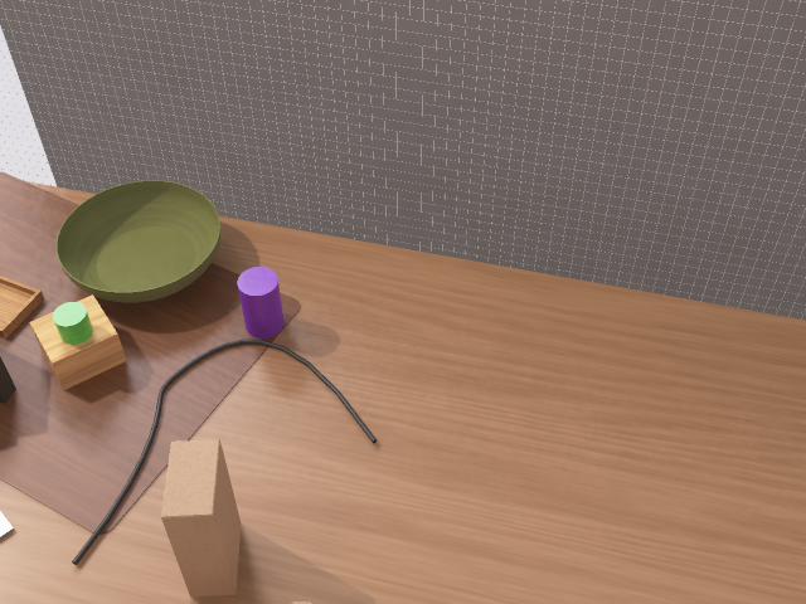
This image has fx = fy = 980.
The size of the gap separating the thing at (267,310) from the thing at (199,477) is 8.1 inches.
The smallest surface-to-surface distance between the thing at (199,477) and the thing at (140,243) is 9.6 inches.
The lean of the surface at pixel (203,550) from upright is 0°.
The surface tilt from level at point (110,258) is 0°.
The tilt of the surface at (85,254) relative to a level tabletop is 34°.
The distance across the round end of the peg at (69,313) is 1.2 inches.
